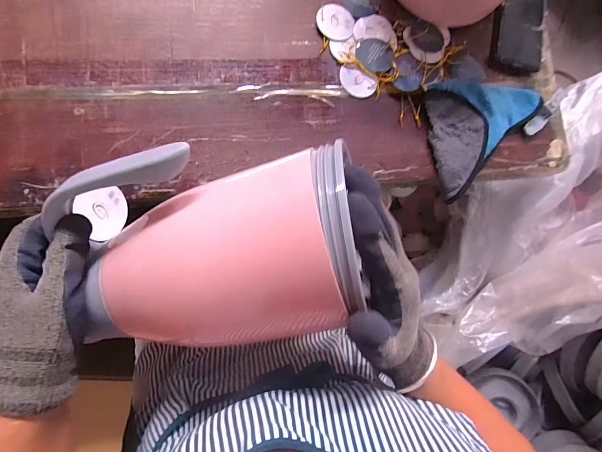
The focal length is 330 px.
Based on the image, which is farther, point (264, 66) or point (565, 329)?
point (565, 329)

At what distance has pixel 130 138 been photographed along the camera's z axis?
0.389 m

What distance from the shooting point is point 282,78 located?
1.407 feet

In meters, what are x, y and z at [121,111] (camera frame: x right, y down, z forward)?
(-0.211, -0.135, 0.390)

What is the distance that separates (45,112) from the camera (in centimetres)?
37.5

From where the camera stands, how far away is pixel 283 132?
0.425m

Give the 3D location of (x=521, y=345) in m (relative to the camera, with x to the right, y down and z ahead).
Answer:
(0.365, 0.198, 0.561)

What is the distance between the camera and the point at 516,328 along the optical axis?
22.12 inches

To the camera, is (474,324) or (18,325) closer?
(18,325)

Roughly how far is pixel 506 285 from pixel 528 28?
403 mm

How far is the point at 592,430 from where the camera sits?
59.5cm

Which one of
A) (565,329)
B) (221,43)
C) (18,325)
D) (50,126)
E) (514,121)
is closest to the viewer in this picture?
(18,325)

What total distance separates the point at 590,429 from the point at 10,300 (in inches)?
33.78

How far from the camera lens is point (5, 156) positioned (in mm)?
361

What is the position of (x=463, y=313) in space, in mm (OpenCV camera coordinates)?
(289, 156, 602)

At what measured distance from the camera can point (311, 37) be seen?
0.443 metres

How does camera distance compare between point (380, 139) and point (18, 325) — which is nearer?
point (18, 325)

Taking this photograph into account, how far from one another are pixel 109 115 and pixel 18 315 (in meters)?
0.250

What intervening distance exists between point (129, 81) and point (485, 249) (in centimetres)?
60.1

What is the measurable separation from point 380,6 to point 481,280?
1.544ft

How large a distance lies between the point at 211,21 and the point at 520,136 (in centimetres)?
45.2

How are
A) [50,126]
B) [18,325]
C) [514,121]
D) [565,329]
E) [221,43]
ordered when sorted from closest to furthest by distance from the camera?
[18,325] → [50,126] → [221,43] → [514,121] → [565,329]

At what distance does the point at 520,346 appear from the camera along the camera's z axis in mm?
563
